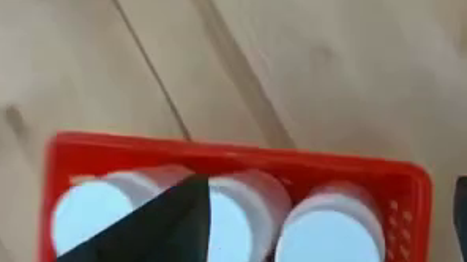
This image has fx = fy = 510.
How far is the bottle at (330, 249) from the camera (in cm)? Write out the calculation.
Actual size ≈ 3.5 cm
Opposite edges: (276, 249), (384, 249)
Size in the image = 384 - 276 = 108 px
Distance = focal length × actual size / size in the image = 510 × 3.5 / 108 = 16.5 cm
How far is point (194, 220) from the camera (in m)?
0.09
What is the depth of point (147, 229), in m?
0.08
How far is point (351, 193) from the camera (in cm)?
18.9
